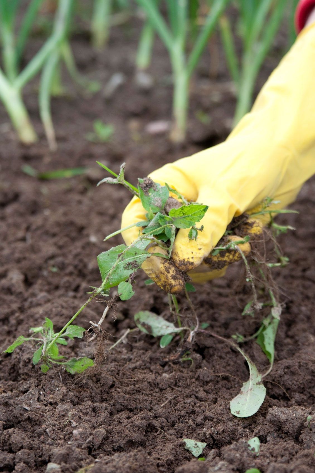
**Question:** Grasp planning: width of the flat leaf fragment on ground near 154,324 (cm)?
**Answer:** 1.7cm

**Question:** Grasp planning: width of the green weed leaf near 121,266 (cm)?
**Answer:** 2.5cm

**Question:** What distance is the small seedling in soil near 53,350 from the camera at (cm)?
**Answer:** 51.6cm

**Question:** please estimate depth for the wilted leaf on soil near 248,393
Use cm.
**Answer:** 52.9cm

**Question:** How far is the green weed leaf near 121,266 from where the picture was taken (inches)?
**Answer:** 19.6in

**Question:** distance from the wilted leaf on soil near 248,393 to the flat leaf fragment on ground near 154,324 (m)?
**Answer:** 0.101m

